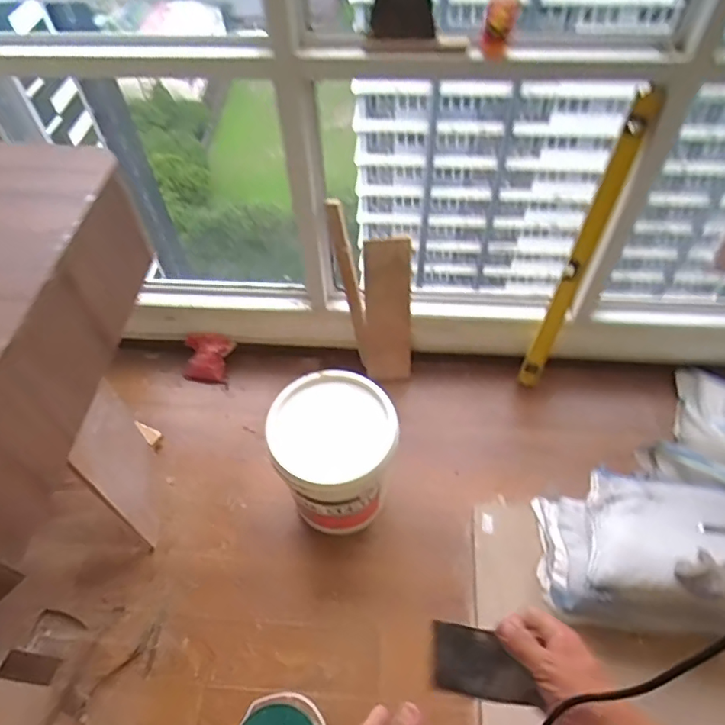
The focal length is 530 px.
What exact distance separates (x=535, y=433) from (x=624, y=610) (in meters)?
0.562

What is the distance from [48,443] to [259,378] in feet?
2.761

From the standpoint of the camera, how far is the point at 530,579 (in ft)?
4.577

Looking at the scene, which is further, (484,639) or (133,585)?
(133,585)

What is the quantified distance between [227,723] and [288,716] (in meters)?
0.263

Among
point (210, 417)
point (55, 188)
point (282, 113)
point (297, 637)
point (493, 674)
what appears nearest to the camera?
point (493, 674)

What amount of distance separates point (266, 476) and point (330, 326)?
0.484 meters

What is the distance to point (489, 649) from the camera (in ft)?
1.766

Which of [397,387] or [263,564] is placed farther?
[397,387]

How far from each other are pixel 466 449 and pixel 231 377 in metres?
0.781

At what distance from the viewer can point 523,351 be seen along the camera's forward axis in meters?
1.638

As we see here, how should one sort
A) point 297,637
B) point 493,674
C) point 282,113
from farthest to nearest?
point 297,637 → point 282,113 → point 493,674

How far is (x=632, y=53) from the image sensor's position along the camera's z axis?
1.032 meters

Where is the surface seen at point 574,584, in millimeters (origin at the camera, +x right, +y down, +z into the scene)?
(486, 508, 1224)

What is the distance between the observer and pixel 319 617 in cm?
133.8

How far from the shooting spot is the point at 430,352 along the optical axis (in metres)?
1.672

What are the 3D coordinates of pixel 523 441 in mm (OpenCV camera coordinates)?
(492, 241, 1627)

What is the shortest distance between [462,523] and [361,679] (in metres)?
0.454

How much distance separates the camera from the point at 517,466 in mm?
1594

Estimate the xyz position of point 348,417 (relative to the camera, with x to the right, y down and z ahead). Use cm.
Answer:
(-3.3, 12.9, 124.6)

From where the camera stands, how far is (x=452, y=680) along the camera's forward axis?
1.825 ft

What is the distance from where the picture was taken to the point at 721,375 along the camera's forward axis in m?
1.604

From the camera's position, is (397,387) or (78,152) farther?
(397,387)
